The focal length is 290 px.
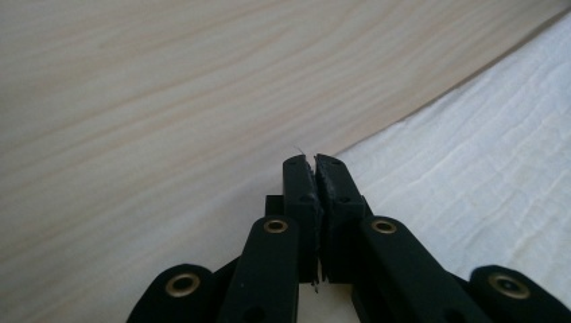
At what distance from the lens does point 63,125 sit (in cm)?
14.5

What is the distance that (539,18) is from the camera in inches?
8.79

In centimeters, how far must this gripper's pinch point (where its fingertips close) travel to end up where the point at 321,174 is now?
1.9

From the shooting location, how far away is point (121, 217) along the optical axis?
0.124m

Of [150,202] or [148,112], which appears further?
[148,112]

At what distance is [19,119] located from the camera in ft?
0.478

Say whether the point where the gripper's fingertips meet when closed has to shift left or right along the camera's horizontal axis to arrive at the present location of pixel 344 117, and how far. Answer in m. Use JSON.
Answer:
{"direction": "right", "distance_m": 0.022}

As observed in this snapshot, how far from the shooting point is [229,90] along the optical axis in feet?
0.539

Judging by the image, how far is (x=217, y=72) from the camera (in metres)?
0.171

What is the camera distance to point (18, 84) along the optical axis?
0.515 feet

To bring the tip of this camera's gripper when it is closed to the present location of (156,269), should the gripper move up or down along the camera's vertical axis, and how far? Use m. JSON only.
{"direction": "down", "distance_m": 0.035}

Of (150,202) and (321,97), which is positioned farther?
(321,97)

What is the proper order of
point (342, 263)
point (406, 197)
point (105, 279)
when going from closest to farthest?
point (342, 263)
point (105, 279)
point (406, 197)

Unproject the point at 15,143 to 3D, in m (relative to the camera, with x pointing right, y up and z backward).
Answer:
(-0.129, 0.009, -0.139)

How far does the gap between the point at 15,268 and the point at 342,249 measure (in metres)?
0.125

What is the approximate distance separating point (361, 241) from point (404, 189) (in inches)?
3.09

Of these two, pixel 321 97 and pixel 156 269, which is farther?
pixel 321 97

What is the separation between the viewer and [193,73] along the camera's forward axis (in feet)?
0.554

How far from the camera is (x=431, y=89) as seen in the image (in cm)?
17.5

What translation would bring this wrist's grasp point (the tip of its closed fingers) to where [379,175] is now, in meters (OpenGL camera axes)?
(0.036, 0.001, -0.029)

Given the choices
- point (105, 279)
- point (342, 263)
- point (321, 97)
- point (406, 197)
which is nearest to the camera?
point (342, 263)

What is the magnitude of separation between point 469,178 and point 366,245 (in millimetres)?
106

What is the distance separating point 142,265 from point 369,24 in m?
0.200

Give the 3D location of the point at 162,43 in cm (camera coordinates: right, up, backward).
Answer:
(-7.6, 7.3, -18.0)

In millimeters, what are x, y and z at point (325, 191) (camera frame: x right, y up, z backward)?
(12, -9, -86)

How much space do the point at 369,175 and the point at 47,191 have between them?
14.7 centimetres

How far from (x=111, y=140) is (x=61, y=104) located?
39 millimetres
